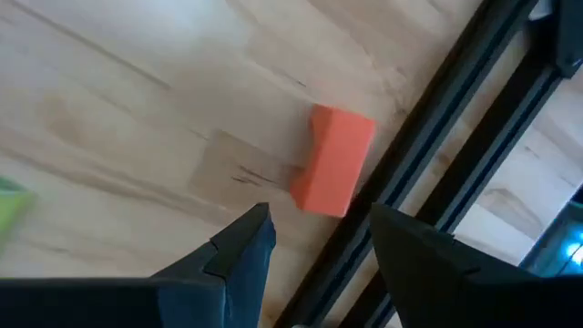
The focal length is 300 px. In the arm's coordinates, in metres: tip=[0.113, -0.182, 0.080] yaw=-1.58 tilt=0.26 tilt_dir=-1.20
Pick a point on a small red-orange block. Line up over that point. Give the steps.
Small red-orange block: at (332, 160)
Where the gripper would land: (281, 158)
Offset right in the image ~ 0.024 m
Offset up in the image ~ 0.004 m
Image right, in the arm's axes = (cos(yaw), sin(yaw)) = (cos(-1.58), sin(-1.58)) = (-0.009, -1.000)
Image up, in the arm's axes = (-sin(yaw), cos(yaw)) = (1.000, -0.009)
Move = offset right * image right + offset up * image up = 0.024 * (-0.009, -1.000) + 0.004 * (1.000, -0.009) = (0.004, -0.024) m
Goal = tip + move = (0.113, -0.182) + (0.004, -0.024) = (0.117, -0.206) m
Distance to move = sqrt(0.004**2 + (-0.024)**2) = 0.024 m
Lined up already (within 0.02 m)? 0.024 >= 0.02, so no
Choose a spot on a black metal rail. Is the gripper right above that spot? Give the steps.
Black metal rail: at (406, 162)
Where the gripper would land: (281, 158)
Offset right in the image ~ 0.081 m
Offset up in the image ~ -0.003 m
Image right, in the arm's axes = (cos(yaw), sin(yaw)) = (cos(-1.58), sin(-1.58)) = (-0.009, -1.000)
Image up, in the arm's axes = (-sin(yaw), cos(yaw)) = (1.000, -0.009)
Move = offset right * image right + offset up * image up = 0.081 * (-0.009, -1.000) + (-0.003) * (1.000, -0.009) = (-0.004, -0.081) m
Goal = tip + move = (0.113, -0.182) + (-0.004, -0.081) = (0.109, -0.263) m
Distance to move = sqrt((-0.004)**2 + (-0.081)**2) = 0.081 m
Lined up (within 0.02 m)? 0.081 >= 0.02, so no
